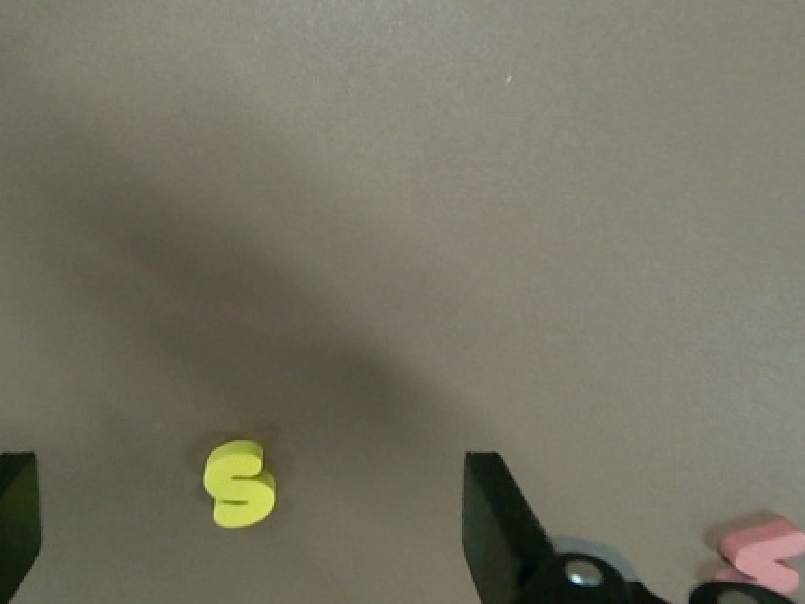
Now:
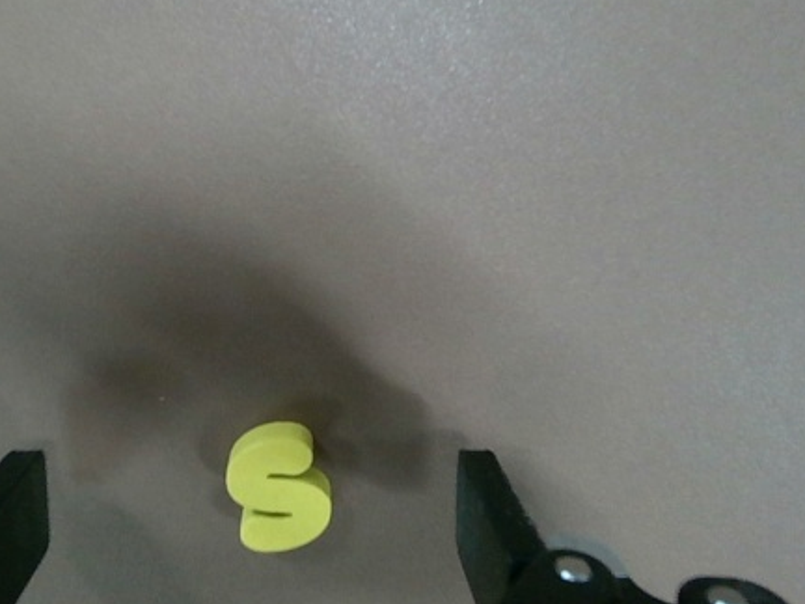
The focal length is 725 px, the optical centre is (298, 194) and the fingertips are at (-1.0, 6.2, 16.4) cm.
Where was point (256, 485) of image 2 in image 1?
[223, 484]
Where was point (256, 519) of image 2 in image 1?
[224, 506]
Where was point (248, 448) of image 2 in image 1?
[218, 460]
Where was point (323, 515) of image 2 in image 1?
[269, 503]
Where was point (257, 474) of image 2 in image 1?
[224, 477]
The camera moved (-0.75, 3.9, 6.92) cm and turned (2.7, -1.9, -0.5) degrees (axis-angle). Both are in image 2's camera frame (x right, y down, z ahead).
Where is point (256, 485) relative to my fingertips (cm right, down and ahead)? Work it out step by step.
Match in image 1: (223, 484)
Lens distortion: small
With the camera's turn undone = (223, 484) rotated by (-2.7, 1.9, 0.5) degrees = (243, 523)
Disparity in y = 523 − 485 = 38 px
Pixels from centre = 523 − 194 = 329 px
Depth = (focal length × move down − pixels from centre × move ahead) / disparity = (725 × 3.9 − 329 × 6.92) / 38 = (2827.5 − 2276.68) / 38 = 550.82 / 38 = 14.5 cm
Right of the camera = (x − centre x) × depth / focal length = (256 − 298) × 14.5 / 725 = -0.8 cm
Down from the camera = (y − centre y) × depth / focal length = (485 − 194) × 14.5 / 725 = 5.8 cm
Offset = (right, down, depth) − fingertips = (-0.8, 5.8, 14.5) − (-1.0, 6.2, 16.4) = (0.2, -0.4, -1.9) cm
Between the fingers? yes
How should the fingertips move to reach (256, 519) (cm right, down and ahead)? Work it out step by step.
Match in image 1: (224, 506)
Lens distortion: small
With the camera's turn undone = (224, 506) rotated by (-2.7, 1.9, 0.5) degrees = (244, 546)
Disparity in y = 546 − 519 = 27 px
Pixels from centre = 546 − 194 = 352 px
Depth = (focal length × move down − pixels from centre × move ahead) / disparity = (725 × 3.9 − 352 × 6.92) / 27 = (2827.5 − 2435.84) / 27 = 391.66 / 27 = 14.5 cm
Right of the camera = (x − centre x) × depth / focal length = (256 − 298) × 14.5 / 725 = -0.8 cm
Down from the camera = (y − centre y) × depth / focal length = (519 − 194) × 14.5 / 725 = 6.5 cm
Offset = (right, down, depth) − fingertips = (-0.8, 6.5, 14.5) − (-1.0, 6.2, 16.4) = (0.2, 0.3, -1.9) cm
Between the fingers? yes
